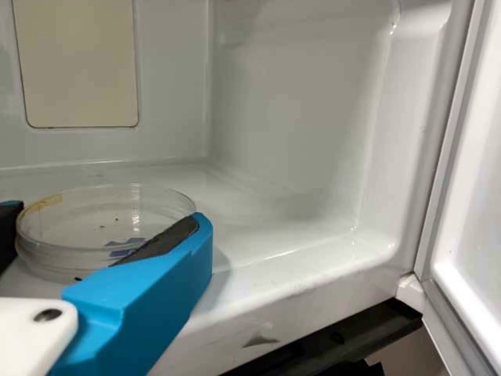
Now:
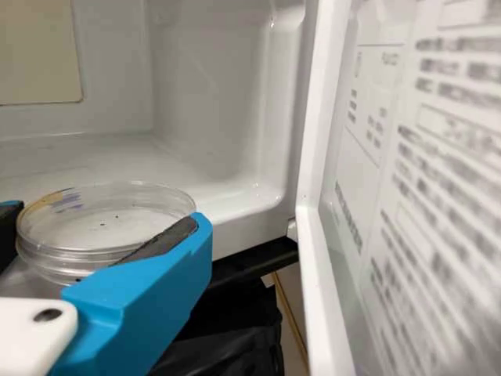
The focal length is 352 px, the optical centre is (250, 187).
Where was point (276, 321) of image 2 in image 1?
out of view
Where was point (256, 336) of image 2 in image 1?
out of view
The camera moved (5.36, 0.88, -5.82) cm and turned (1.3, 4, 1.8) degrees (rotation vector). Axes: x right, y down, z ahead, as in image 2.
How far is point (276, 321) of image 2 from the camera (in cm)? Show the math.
In image 1: out of view, so can't triangulate
Depth ≈ 26.9 cm
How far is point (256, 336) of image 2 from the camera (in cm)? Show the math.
In image 1: out of view, so can't triangulate
Depth ≈ 25.7 cm
